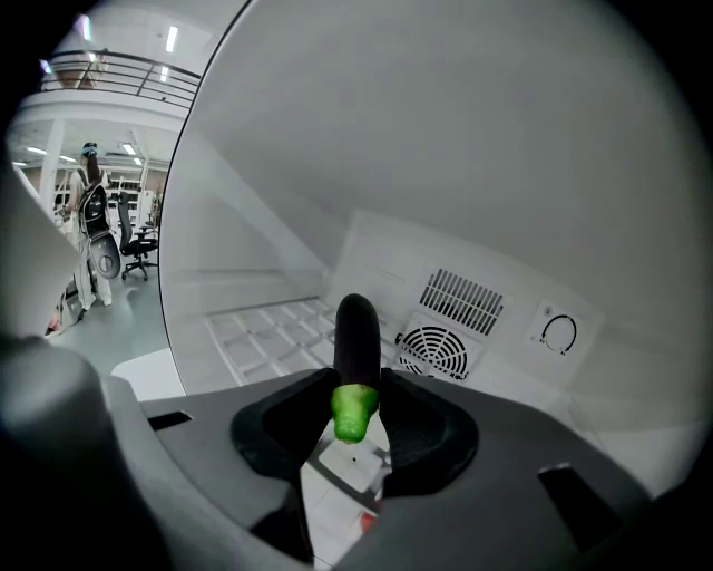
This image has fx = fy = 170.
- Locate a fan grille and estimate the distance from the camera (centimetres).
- (438, 348), 17.2 cm
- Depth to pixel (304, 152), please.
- ~8.8 cm.
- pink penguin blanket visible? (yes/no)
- No.
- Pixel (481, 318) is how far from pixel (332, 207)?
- ~21.2 cm.
